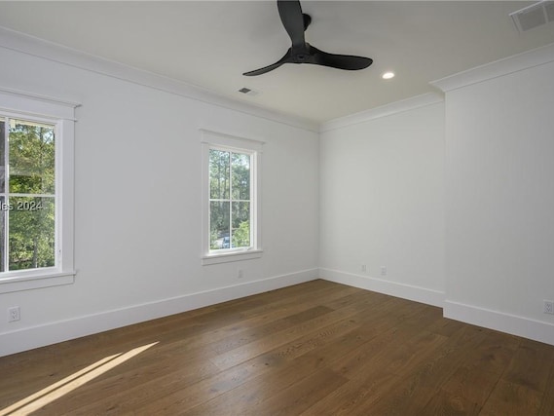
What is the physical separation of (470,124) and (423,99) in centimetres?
82

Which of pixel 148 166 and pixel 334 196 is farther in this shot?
pixel 334 196

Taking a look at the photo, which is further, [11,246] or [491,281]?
[491,281]

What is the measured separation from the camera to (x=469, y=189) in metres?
3.32

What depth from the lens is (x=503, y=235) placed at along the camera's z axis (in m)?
3.08

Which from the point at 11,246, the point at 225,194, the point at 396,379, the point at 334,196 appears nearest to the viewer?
the point at 396,379

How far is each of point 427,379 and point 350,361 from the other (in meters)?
0.57

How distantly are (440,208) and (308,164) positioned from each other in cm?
217

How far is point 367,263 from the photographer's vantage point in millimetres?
4591

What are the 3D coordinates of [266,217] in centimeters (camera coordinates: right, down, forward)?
(-16, 15, 449)

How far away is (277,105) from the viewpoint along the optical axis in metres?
4.27

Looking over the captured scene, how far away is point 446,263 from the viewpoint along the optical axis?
11.5ft

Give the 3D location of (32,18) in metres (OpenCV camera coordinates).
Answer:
(-1.93, -1.49, 2.36)

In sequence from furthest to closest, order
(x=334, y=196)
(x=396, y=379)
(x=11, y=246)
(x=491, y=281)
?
(x=334, y=196), (x=491, y=281), (x=11, y=246), (x=396, y=379)

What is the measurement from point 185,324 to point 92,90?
2.58 metres

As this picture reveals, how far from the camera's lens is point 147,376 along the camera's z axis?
7.39ft

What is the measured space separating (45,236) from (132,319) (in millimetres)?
1186

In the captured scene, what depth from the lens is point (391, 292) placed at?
4.27 meters

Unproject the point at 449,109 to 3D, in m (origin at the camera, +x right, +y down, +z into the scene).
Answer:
(2.02, -1.15, 3.48)

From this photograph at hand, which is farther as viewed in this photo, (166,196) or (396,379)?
(166,196)

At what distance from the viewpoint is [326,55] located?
2.36 metres

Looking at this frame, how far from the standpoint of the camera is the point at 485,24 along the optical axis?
7.91 ft

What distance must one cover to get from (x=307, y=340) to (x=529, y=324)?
7.15ft
